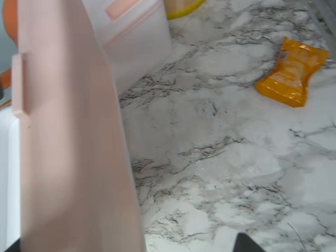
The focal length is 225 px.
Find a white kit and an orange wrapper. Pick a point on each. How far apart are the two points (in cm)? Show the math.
White kit: at (128, 12), depth ≈ 28.5 cm
Orange wrapper: at (290, 71), depth ≈ 33.4 cm
Offset across the image ≈ 24.7 cm
Depth offset = 33.4 − 28.5 = 4.9 cm
Total distance = √(offset across the image² + depth offset²) = √(24.7² + 4.9²) = 25.2 cm
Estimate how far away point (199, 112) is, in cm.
37.3
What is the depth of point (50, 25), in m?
0.117
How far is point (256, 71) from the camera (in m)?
0.368
